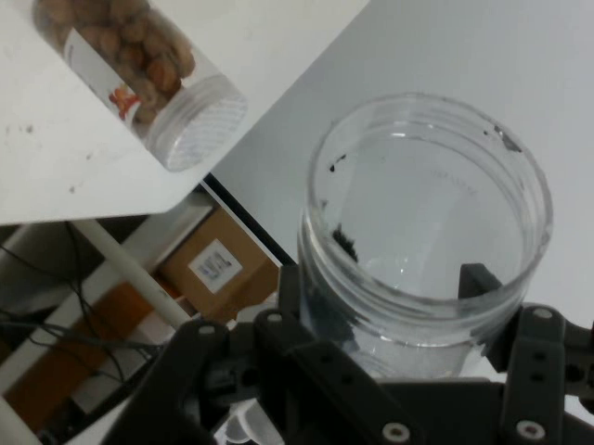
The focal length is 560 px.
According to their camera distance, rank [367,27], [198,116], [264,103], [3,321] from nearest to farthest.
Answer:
1. [198,116]
2. [264,103]
3. [367,27]
4. [3,321]

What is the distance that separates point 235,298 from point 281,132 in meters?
0.44

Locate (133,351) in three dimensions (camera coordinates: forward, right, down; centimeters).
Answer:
(121.3, -35.3, 28.1)

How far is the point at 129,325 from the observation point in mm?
1224

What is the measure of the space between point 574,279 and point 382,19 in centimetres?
56.8

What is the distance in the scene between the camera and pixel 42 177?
48.2cm

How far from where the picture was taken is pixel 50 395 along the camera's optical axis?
1240mm

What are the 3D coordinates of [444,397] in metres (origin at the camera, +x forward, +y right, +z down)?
(0.113, 0.029, 0.035)

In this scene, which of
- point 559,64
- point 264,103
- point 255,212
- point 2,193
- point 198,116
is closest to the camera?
point 198,116

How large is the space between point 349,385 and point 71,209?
1.736ft

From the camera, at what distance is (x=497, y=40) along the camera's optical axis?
95.2 cm

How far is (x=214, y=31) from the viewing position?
503mm

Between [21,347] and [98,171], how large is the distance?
865mm

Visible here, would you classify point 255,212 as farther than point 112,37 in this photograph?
Yes

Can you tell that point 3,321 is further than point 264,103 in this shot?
Yes

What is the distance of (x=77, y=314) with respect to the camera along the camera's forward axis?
4.066 ft

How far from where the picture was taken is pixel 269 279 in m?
1.32

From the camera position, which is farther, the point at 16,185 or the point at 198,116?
the point at 16,185

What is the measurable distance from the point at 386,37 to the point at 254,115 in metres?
0.39

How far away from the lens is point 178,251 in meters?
1.37

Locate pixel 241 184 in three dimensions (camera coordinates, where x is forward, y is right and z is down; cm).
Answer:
(116.7, -11.7, -7.9)

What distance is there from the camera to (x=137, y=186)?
2.143 ft

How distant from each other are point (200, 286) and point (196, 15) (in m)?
0.96
